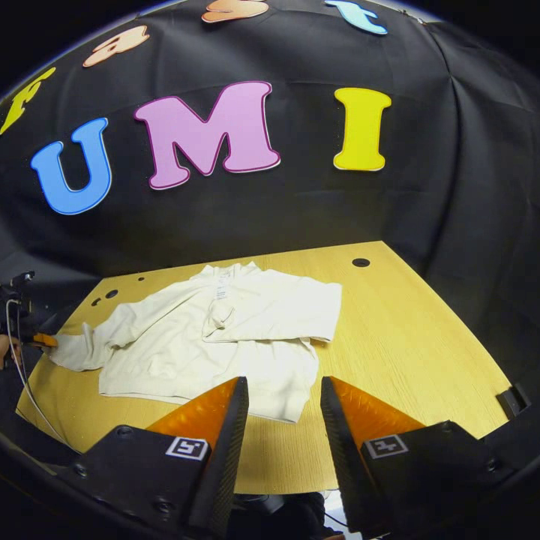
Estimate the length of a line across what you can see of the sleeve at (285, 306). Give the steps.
True size ≈ 30.9 cm
Opposite edges: (211, 306), (340, 306)
Apparent size = 340 − 211 = 129 px
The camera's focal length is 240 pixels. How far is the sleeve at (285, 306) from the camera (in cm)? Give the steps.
Depth = focal length × true size ÷ apparent size = 240 × 30.9 ÷ 129 = 57.5 cm
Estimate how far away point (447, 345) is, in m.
0.379
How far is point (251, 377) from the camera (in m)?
0.389
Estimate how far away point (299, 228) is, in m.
0.753
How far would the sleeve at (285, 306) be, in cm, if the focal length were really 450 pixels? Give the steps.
Depth = focal length × true size ÷ apparent size = 450 × 30.9 ÷ 129 = 107.8 cm
